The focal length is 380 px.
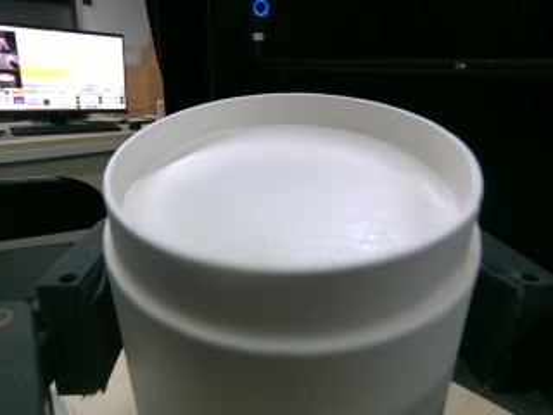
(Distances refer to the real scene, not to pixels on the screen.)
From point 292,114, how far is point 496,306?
0.230 ft

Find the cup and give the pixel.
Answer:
(291, 251)

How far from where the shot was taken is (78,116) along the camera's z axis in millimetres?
1697

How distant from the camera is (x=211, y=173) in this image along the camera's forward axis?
0.09m

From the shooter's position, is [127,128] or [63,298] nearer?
[63,298]

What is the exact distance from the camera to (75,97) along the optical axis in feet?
5.32

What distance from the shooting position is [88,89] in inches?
64.88

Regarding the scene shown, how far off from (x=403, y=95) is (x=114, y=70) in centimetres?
131.1

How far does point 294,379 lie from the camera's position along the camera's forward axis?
0.05 metres

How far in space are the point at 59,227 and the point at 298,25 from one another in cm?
99.0

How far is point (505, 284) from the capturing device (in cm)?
7.3

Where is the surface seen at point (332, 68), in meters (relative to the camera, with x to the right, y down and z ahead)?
(0.176, -0.444, 1.215)

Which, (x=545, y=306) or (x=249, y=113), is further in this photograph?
(x=249, y=113)

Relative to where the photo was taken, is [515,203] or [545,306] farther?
[515,203]

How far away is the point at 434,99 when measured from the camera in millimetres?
1041

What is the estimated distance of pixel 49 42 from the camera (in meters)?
1.49

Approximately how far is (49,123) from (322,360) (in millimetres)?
1891

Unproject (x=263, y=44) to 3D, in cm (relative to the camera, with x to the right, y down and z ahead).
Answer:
(-5.1, -61.1, 140.2)
